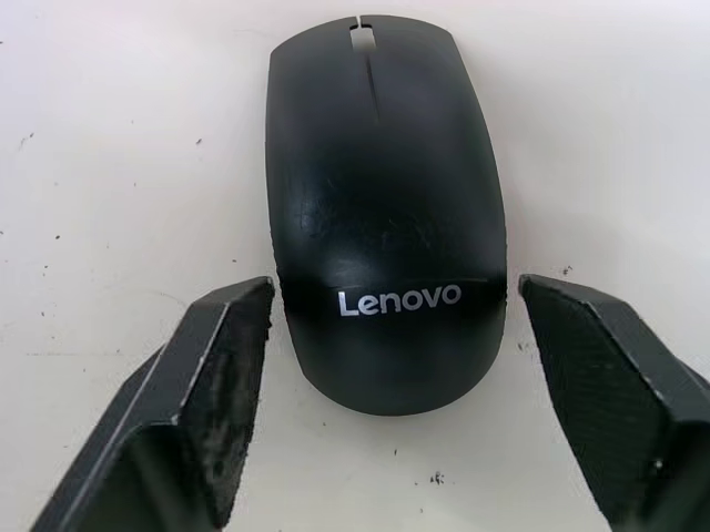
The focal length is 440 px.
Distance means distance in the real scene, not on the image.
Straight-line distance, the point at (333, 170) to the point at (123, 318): 7 cm.
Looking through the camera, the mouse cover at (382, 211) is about 10 cm away.
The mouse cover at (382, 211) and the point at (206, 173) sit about 6 cm from each other.
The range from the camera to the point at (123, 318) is 11 cm.
